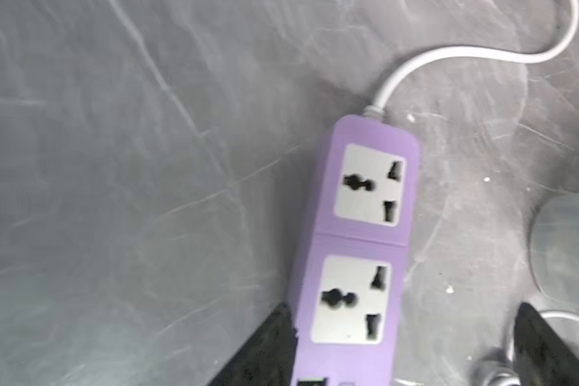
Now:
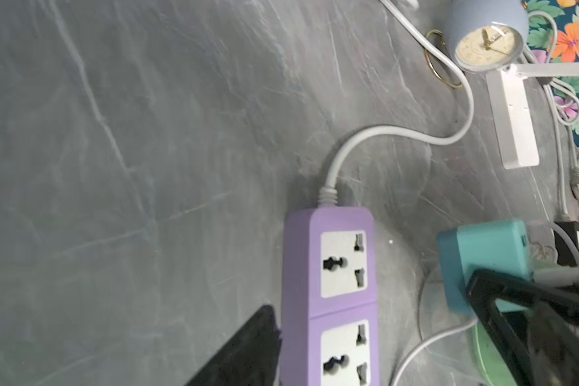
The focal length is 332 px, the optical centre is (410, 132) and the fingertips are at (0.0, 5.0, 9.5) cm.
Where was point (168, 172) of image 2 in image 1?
[237, 131]
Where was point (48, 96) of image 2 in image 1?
[118, 74]
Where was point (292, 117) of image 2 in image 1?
[354, 55]
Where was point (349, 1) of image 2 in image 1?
out of view
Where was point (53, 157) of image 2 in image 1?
[134, 131]
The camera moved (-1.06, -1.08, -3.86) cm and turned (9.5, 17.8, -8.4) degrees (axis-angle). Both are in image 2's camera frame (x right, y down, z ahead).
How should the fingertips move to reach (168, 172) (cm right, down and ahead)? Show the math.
In image 1: (237, 131)
Lens distortion: small
Corrected for the turn = (237, 131) rotated by (-9.5, -17.8, 8.4) degrees = (70, 152)
Parallax in x = 70 - 168 = -98 px
Pixels from centre = 70 - 410 = -340 px
Depth = (focal length · move right - pixels from centre · move ahead) / parallax = (332 · (-1.06) - (-340) · (-3.86)) / (-98) = (-351.92 - 1312.4) / (-98) = -1664.32 / (-98) = 17.0 cm
Right of the camera = (x - centre x) · depth / focal length = (168 - 410) · 17.0 / 332 = -12.4 cm
Down from the camera = (y - centre y) · depth / focal length = (172 - 132) · 17.0 / 332 = 2.0 cm
Offset = (right, down, depth) - fingertips = (-12.4, 2.0, 17.0) - (0.0, 5.0, 9.5) = (-12.4, -3.0, 7.5) cm
Between the fingers? no
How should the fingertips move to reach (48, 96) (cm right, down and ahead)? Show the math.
In image 1: (118, 74)
Lens distortion: small
Corrected for the turn = (118, 74) rotated by (-9.5, -17.8, 8.4) degrees = (-112, 49)
Parallax in x = -112 - 48 = -160 px
Pixels from centre = -112 - 410 = -522 px
Depth = (focal length · move right - pixels from centre · move ahead) / parallax = (332 · (-1.06) - (-522) · (-3.86)) / (-160) = (-351.92 - 2014.92) / (-160) = -2366.84 / (-160) = 14.8 cm
Right of the camera = (x - centre x) · depth / focal length = (48 - 410) · 14.8 / 332 = -16.1 cm
Down from the camera = (y - centre y) · depth / focal length = (96 - 132) · 14.8 / 332 = -1.6 cm
Offset = (right, down, depth) - fingertips = (-16.1, -1.6, 14.8) - (0.0, 5.0, 9.5) = (-16.1, -6.6, 5.3) cm
Between the fingers? no
